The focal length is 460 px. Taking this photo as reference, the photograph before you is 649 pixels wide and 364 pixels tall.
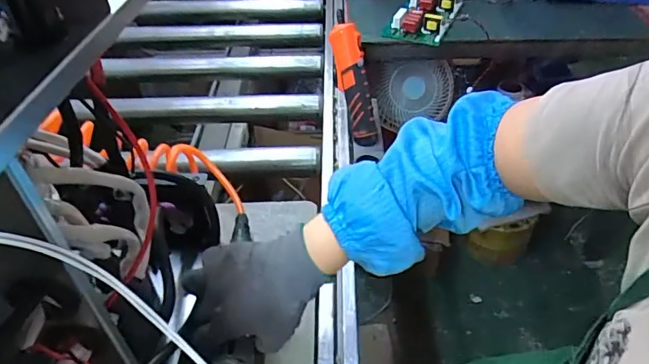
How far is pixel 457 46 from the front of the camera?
0.895 meters

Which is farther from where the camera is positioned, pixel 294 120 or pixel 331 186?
pixel 294 120

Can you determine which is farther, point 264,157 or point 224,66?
point 224,66

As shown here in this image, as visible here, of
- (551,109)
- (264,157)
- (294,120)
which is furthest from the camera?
(294,120)

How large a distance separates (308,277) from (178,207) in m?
0.191

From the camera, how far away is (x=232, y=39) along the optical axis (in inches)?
39.49

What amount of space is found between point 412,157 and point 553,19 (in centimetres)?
71.1

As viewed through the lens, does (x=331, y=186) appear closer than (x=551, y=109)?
No

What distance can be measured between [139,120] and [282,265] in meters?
0.535

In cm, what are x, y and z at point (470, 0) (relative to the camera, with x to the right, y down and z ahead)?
(30.7, -38.3, 93.0)

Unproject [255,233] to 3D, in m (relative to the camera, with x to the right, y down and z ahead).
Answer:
(-0.085, 0.063, 0.587)

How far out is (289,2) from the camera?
1.098 metres

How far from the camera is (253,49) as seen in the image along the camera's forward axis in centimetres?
104.5

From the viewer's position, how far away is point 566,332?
4.018 feet

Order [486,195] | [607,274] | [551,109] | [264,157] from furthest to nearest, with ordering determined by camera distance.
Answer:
[607,274], [264,157], [486,195], [551,109]

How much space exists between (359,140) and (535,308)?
86.6 centimetres

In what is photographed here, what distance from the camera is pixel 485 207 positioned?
1.282 feet

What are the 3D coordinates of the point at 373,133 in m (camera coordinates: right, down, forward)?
(0.079, -0.079, 0.735)

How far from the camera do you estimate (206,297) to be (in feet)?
1.426

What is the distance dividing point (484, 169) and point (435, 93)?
27.37 inches

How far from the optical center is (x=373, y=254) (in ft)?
1.341

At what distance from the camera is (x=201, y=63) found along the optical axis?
2.955ft

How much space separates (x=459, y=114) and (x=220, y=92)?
0.656 m
